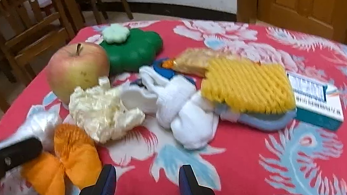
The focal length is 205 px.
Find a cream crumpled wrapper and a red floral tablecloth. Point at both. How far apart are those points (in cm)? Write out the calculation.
Cream crumpled wrapper: at (104, 113), depth: about 15.5 cm
Red floral tablecloth: at (268, 155), depth: about 14.4 cm
Difference in the image plane: about 13.7 cm
Depth difference = 15.5 - 14.4 = 1.1 cm
Total distance = sqrt(difference in the image plane^2 + depth difference^2) = sqrt(13.7^2 + 1.1^2) = 13.7 cm
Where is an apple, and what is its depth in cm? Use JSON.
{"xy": [78, 73], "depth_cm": 18.9}
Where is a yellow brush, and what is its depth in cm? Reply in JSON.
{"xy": [248, 86], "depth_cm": 15.0}
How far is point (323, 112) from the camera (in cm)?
13.5
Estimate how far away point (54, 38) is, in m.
0.886
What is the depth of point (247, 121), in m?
0.158
